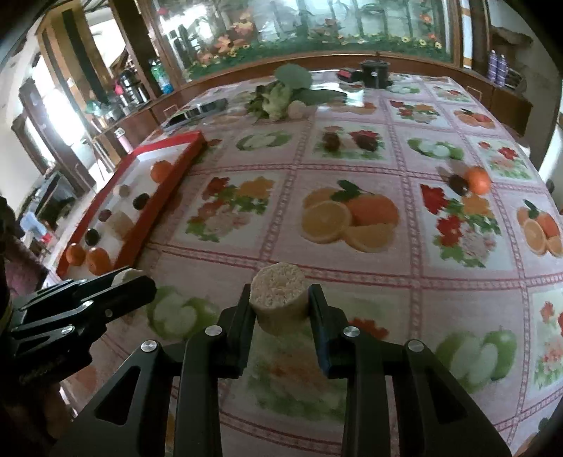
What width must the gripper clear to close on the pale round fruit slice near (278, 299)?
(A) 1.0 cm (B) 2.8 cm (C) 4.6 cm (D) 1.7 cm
B
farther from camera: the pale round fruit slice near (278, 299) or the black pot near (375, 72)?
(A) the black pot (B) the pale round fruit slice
A
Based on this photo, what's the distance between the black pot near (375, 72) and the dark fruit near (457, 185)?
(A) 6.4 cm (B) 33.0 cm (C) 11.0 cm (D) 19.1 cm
B
